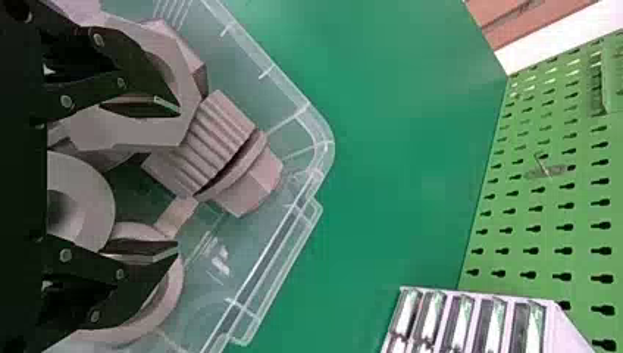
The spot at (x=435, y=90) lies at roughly seventy-three centimetres from the camera.
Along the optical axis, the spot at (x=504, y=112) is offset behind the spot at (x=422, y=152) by twenty-five centimetres.
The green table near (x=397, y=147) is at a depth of sixty-one centimetres.
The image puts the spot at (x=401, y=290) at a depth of fifty-four centimetres.
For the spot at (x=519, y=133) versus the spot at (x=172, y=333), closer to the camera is the spot at (x=172, y=333).
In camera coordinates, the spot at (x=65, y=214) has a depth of twenty-three centimetres.
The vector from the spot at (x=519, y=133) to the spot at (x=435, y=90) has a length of twenty-seven centimetres.
